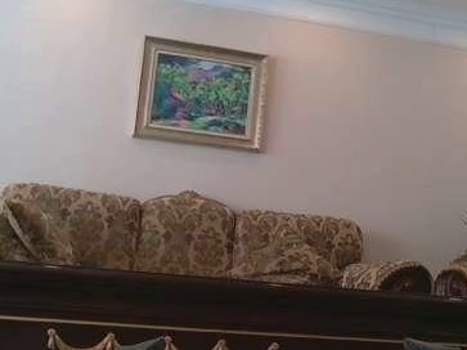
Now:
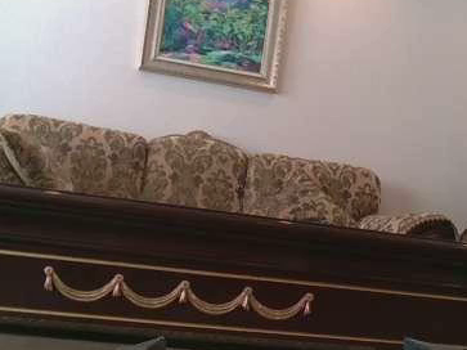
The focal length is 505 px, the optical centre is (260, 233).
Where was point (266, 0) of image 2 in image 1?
[248, 69]
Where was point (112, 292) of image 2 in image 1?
[105, 349]
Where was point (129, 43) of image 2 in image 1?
[123, 113]
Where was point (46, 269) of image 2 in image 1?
[49, 331]
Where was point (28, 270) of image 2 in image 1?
[32, 333]
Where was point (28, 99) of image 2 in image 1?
[29, 170]
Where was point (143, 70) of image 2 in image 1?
[136, 137]
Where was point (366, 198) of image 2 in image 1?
[348, 248]
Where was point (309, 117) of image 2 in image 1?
[293, 174]
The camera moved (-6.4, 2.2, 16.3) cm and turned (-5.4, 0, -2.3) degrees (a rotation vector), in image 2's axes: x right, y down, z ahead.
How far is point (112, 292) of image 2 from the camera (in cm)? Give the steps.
Match in image 1: (105, 349)
Lens distortion: small
Without the rotation = (105, 349) rotated by (5.4, 0, 2.3) degrees = (104, 294)
Shift in x = 104 - 112 = -8 px, too small to triangulate
Estimated depth ~ 84.2 cm
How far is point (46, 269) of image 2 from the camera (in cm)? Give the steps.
Match in image 1: (49, 331)
Lens distortion: small
Without the rotation = (49, 331) rotated by (5.4, 0, 2.3) degrees = (49, 274)
Shift in y = 274 - 269 = 5 px, too small to triangulate
Estimated depth ~ 82.1 cm
